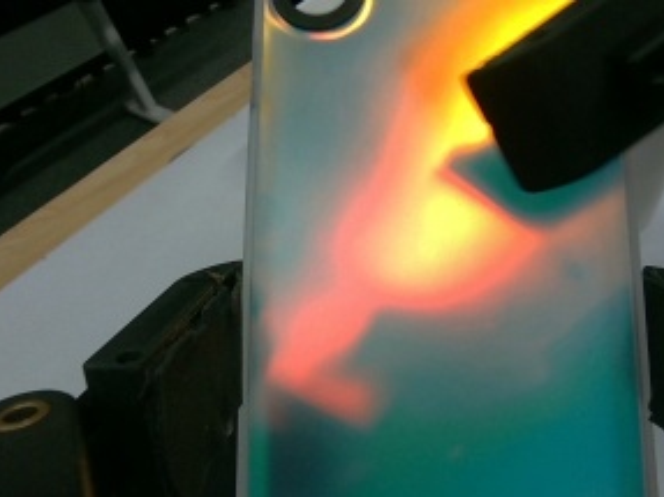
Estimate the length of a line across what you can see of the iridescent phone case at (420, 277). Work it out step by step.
True size ≈ 6.6 cm
Endpoints: (246, 277), (632, 277)
Apparent size = 632 − 246 = 386 px
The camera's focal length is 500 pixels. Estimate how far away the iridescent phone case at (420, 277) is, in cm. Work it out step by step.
Depth = focal length × true size ÷ apparent size = 500 × 6.6 ÷ 386 = 8.5 cm
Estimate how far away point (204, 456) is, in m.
0.074
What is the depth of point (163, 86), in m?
1.905
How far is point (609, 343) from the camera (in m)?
0.085
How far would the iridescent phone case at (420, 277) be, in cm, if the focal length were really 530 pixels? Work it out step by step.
Depth = focal length × true size ÷ apparent size = 530 × 6.6 ÷ 386 = 9.1 cm
